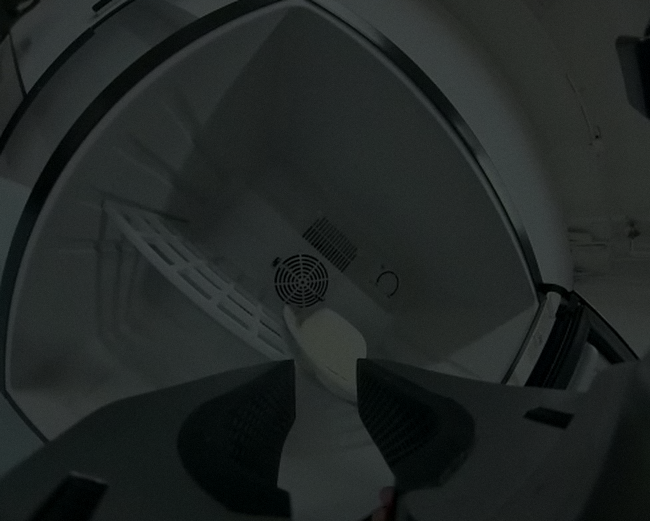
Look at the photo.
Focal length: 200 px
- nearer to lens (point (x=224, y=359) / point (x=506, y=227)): point (x=506, y=227)
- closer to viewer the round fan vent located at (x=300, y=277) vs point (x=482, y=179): point (x=482, y=179)
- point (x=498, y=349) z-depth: 6.5 inches
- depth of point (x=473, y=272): 7.9 inches
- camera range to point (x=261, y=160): 10.3 inches
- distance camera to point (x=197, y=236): 9.7 inches
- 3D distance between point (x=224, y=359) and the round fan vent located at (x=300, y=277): 6.9 inches
